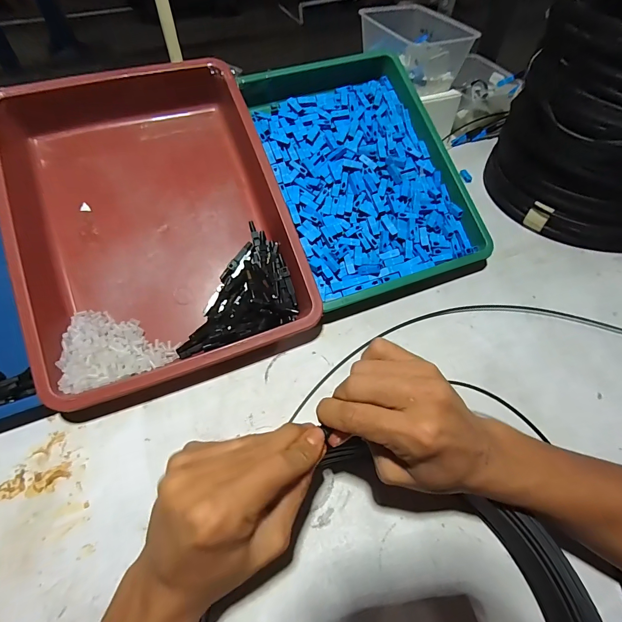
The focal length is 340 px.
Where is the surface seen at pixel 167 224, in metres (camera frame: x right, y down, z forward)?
(-0.168, -0.102, 0.403)

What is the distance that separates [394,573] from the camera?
0.824 ft

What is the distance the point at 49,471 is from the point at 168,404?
0.107m

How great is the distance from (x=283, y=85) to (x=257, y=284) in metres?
0.278

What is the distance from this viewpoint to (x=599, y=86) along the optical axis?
337 mm

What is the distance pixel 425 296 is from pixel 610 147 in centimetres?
23.0

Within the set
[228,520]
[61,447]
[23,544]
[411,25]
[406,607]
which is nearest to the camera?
[228,520]

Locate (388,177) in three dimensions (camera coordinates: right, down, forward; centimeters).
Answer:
(9.9, -16.9, 43.5)

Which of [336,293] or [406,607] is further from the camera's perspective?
[336,293]

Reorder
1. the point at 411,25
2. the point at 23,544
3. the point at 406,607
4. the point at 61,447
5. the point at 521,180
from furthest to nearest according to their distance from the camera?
1. the point at 411,25
2. the point at 521,180
3. the point at 61,447
4. the point at 23,544
5. the point at 406,607

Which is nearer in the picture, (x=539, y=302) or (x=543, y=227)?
(x=539, y=302)

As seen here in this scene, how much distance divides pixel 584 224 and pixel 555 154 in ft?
0.307

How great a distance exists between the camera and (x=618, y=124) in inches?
13.36

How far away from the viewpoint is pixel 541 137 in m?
0.396

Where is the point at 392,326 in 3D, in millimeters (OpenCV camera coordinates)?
(91, 18, 387)

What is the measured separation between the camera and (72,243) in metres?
0.375

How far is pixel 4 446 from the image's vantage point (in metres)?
0.311

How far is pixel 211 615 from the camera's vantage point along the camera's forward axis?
0.788 feet

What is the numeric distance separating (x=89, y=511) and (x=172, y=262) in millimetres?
248

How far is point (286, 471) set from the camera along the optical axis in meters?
0.188

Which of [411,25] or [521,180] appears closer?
[521,180]

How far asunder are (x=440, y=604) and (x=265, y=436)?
175 millimetres

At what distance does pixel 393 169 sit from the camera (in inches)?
16.99
